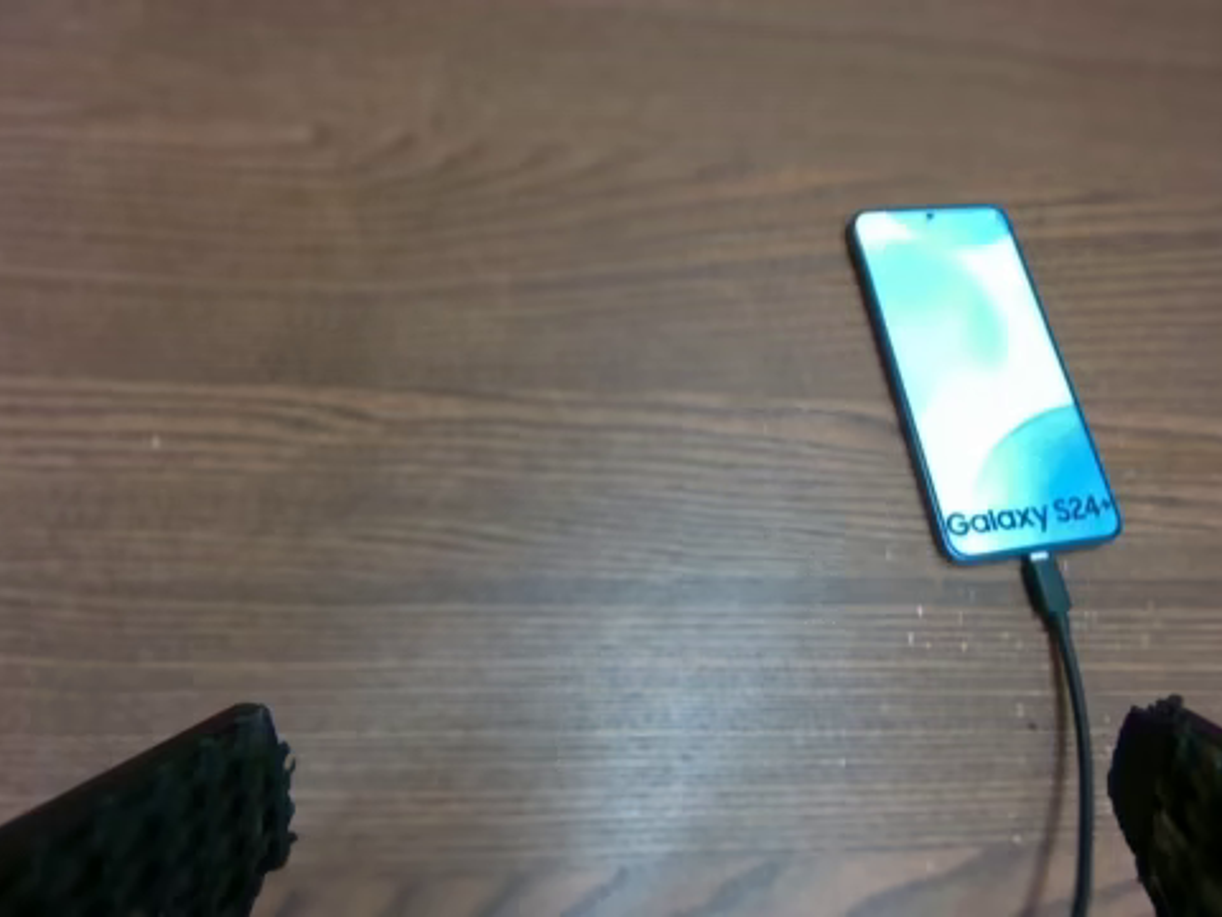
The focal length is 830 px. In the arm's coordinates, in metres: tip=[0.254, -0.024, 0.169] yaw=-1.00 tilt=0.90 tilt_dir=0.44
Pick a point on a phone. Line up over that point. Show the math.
Phone: at (1014, 480)
Spot straight below the gripper: (583, 808)
Offset right in the picture ≈ 0.156 m
Offset up in the picture ≈ 0.117 m
Picture right, in the arm's axes = (cos(yaw), sin(yaw)) = (cos(-1.00), sin(-1.00)) = (0.540, -0.841)
Picture up, in the arm's axes = (-sin(yaw), cos(yaw)) = (0.841, 0.540)
Move = offset right * picture right + offset up * picture up = 0.156 * (0.540, -0.841) + 0.117 * (0.841, 0.540) = (0.183, -0.068) m
Goal = tip + move = (0.254, -0.024) + (0.183, -0.068) = (0.437, -0.092) m
Length of the move = sqrt(0.183^2 + (-0.068)^2) = 0.195 m
Lined up before the move (within 0.02 m)? 0.195 >= 0.02, so no
